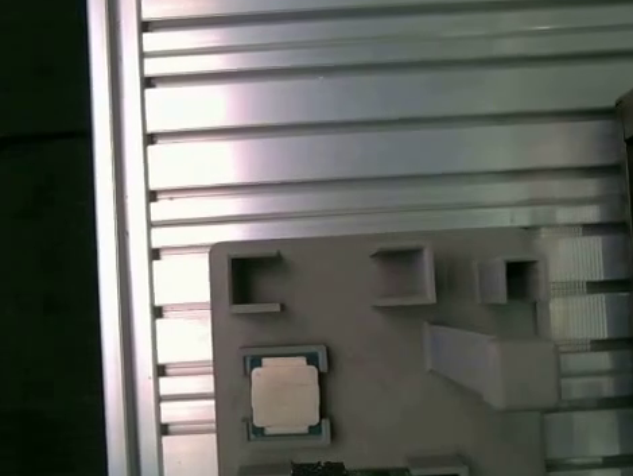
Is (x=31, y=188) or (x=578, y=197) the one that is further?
(x=31, y=188)

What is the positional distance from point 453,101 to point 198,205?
190 mm

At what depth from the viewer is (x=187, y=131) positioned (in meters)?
0.373

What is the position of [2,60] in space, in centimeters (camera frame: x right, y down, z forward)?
(-72.2, -40.9, 121.1)

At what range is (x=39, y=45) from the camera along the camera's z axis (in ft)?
3.999

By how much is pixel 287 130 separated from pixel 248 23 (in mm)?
80

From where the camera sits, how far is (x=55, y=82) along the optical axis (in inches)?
47.73

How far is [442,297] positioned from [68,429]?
3.509 ft

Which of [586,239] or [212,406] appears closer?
[212,406]

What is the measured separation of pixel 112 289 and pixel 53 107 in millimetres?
1022

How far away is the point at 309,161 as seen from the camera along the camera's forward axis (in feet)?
1.225

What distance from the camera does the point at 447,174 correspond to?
37.6cm

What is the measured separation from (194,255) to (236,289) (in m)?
0.051

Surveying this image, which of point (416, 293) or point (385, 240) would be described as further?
point (385, 240)

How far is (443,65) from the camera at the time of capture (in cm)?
38.5

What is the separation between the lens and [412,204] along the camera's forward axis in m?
0.373

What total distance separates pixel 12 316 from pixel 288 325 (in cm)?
104.8

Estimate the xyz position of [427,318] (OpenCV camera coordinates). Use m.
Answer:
(0.074, 0.054, 0.360)

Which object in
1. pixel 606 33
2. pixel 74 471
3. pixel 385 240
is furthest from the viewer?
pixel 74 471

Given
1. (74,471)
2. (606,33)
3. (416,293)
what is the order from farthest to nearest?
(74,471) → (606,33) → (416,293)

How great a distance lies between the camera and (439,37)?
1.269 ft

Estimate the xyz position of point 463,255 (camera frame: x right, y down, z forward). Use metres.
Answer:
(0.099, 0.012, 0.367)

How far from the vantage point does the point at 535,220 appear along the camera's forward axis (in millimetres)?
376
